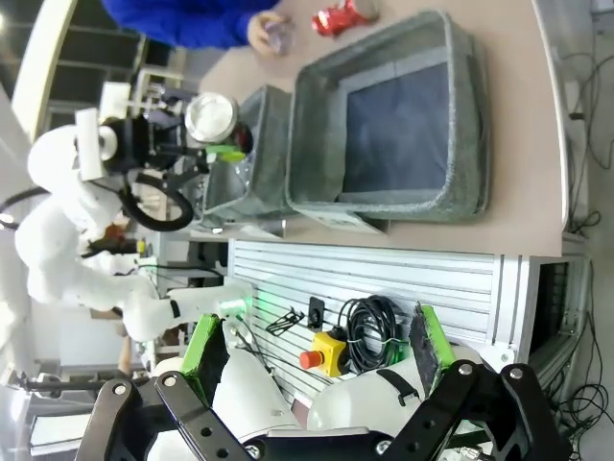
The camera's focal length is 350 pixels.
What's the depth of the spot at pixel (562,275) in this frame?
~101.6 cm.
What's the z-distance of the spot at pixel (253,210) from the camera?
~64.4 cm.
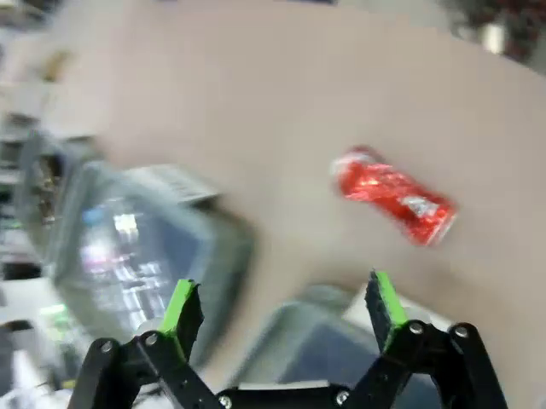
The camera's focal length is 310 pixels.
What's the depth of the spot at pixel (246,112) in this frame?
~40.2 cm.
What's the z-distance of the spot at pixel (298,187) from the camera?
~36.3 cm.
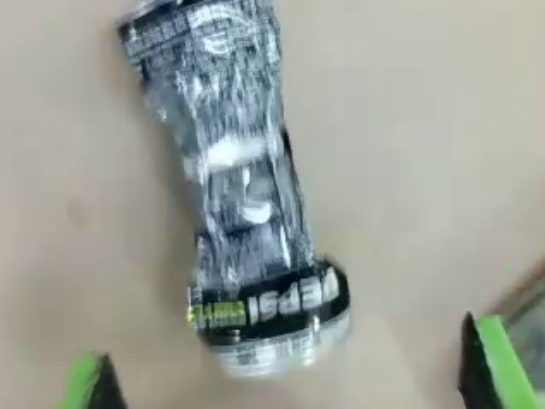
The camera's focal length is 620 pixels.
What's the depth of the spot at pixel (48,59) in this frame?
~22.7 cm.
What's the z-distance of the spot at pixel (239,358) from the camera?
~20.7 cm.
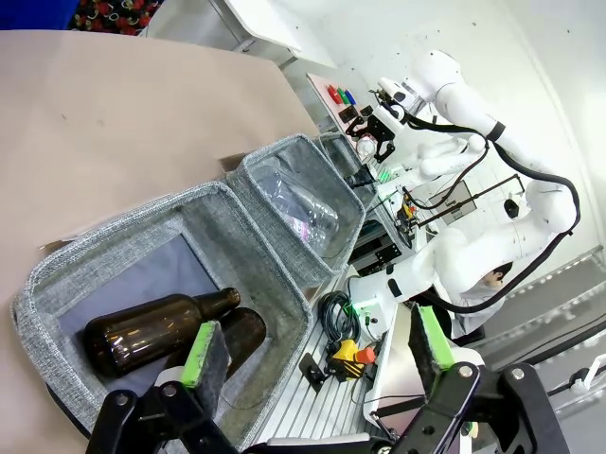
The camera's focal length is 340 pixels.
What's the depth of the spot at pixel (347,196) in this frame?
~73.0 cm.
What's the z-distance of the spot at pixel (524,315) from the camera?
~330.6 cm.
